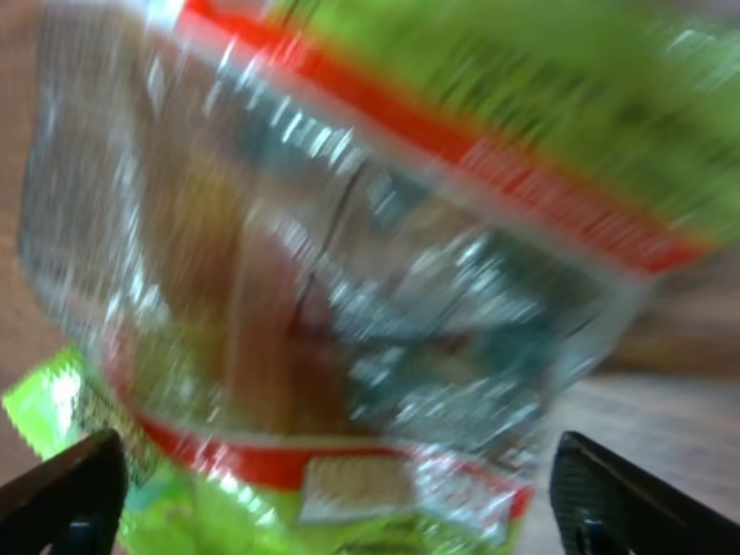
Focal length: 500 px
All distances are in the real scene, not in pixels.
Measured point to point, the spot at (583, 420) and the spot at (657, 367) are 2 cm apart.
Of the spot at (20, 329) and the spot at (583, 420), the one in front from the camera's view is the spot at (583, 420).
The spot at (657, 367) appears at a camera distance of 11 cm.
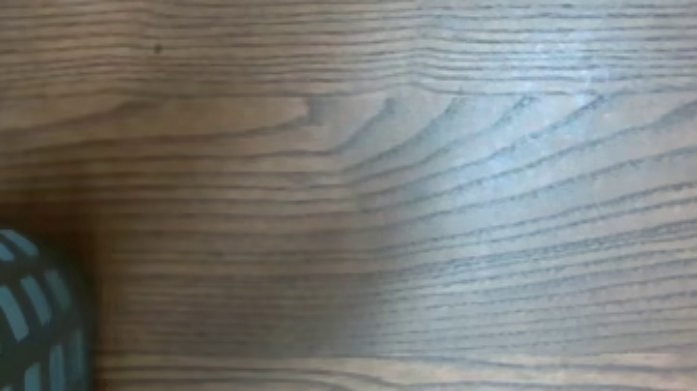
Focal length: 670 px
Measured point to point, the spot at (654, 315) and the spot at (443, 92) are 14 cm apart.
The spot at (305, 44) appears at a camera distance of 31 cm.
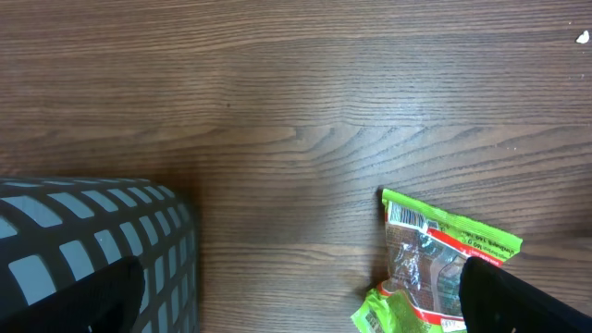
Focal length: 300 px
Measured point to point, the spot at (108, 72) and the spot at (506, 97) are 41 cm apart.
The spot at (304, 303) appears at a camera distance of 33 cm.
